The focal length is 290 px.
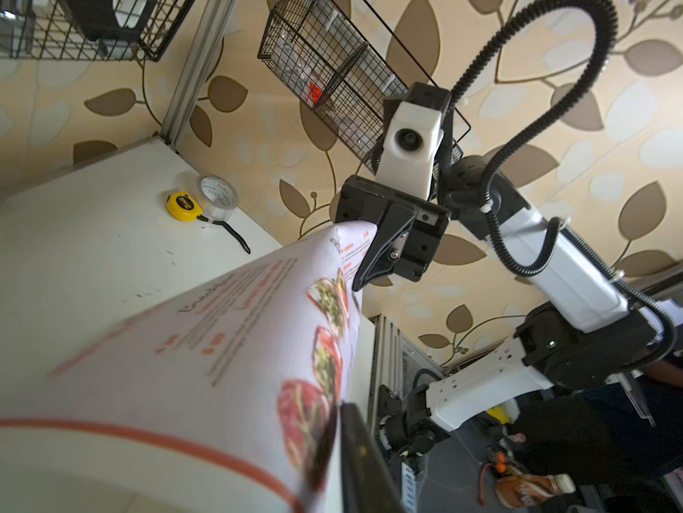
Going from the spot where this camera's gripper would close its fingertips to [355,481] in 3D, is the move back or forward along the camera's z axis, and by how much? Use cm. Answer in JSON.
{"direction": "back", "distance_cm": 3.2}

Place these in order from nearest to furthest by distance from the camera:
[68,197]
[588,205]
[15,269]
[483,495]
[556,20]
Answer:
[15,269] < [68,197] < [556,20] < [588,205] < [483,495]

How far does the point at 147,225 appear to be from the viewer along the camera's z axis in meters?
0.501

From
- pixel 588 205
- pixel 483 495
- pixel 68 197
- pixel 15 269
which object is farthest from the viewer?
pixel 483 495

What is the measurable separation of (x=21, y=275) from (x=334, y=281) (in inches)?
18.24

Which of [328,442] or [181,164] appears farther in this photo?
[181,164]

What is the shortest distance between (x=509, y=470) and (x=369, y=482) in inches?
39.04

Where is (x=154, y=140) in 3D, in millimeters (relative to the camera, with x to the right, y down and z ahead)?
(-433, -250, 627)

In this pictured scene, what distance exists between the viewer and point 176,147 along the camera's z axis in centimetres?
71.0

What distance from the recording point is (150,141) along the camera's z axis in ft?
2.024

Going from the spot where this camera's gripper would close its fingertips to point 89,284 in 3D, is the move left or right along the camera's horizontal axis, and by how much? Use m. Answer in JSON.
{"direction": "left", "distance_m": 0.360}

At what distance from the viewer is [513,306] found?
2.581ft

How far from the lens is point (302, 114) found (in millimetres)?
638

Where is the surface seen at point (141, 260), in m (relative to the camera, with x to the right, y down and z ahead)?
(-0.340, 0.006, 0.460)

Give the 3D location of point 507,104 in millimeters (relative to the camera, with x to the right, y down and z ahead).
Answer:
(309, -267, 563)

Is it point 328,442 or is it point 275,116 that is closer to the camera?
point 328,442

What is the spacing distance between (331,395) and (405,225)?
0.192 meters

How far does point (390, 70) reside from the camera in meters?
0.537

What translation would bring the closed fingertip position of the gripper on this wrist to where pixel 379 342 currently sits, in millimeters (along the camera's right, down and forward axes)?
(108, 168, 691)

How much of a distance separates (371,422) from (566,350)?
0.385 meters

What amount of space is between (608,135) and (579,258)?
14.57 inches

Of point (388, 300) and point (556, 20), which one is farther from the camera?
point (388, 300)

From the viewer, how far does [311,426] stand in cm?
7.3

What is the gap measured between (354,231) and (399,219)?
0.076 meters

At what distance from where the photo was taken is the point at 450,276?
30.55 inches

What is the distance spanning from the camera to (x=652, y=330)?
1.132 feet

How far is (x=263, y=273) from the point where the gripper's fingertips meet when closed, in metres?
0.056
